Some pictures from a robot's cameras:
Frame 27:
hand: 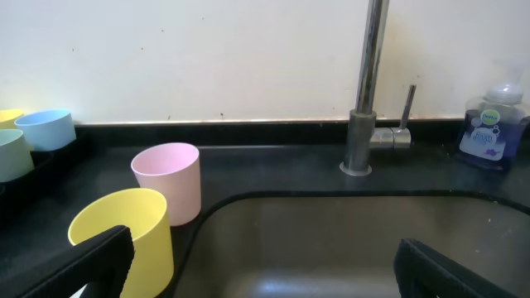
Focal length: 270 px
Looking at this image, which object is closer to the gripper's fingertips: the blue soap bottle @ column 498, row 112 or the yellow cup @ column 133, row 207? yellow cup
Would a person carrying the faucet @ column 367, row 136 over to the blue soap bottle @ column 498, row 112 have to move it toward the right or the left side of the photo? right
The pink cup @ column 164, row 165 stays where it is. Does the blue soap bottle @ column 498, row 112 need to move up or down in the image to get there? down
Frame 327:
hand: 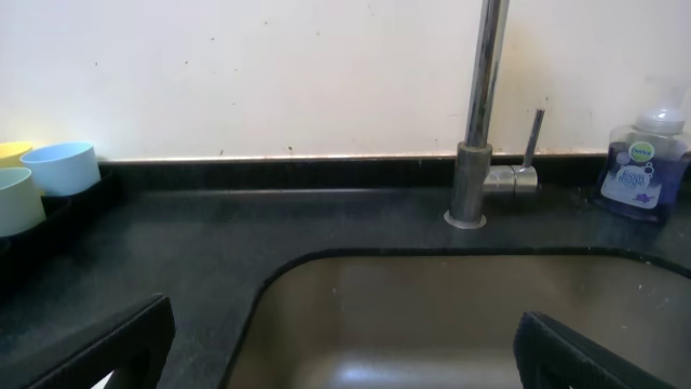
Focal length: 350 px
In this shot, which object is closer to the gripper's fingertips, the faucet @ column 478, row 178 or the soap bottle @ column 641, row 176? faucet
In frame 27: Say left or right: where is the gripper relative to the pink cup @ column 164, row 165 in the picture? right
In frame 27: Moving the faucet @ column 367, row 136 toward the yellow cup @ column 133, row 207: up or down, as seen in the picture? down
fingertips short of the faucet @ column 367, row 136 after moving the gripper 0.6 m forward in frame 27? no
